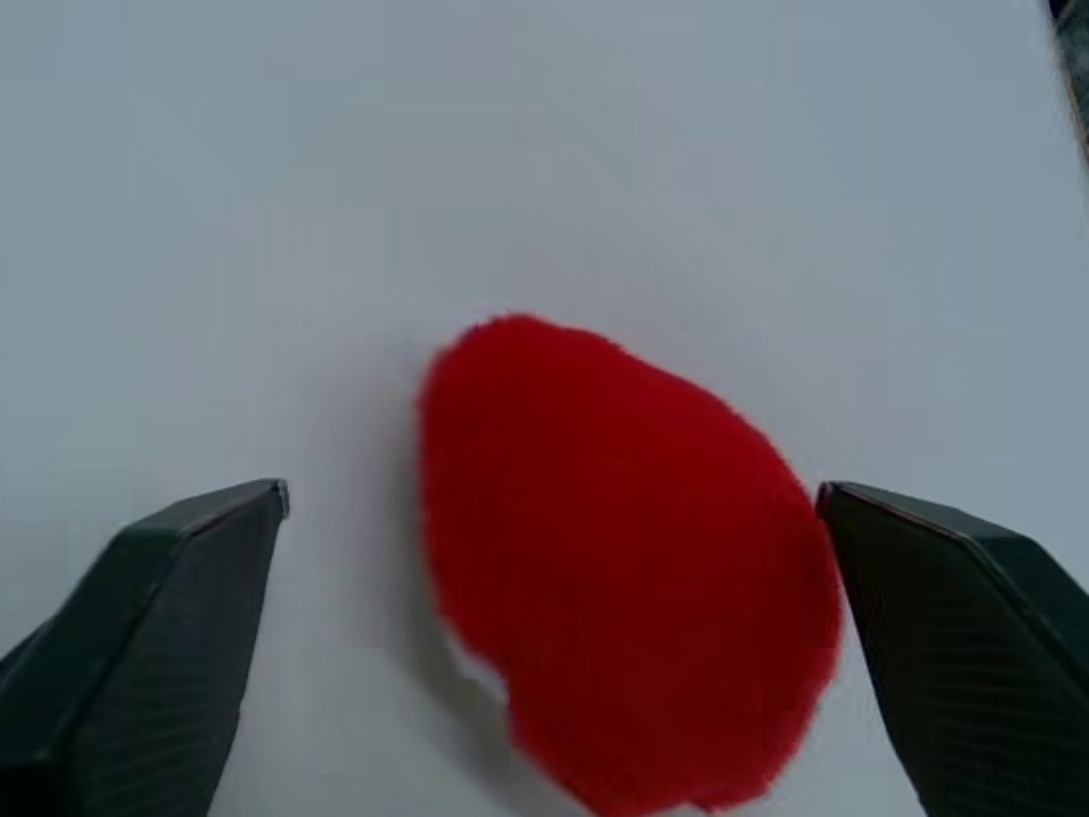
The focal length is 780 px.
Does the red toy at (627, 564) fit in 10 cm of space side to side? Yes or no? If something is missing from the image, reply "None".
yes

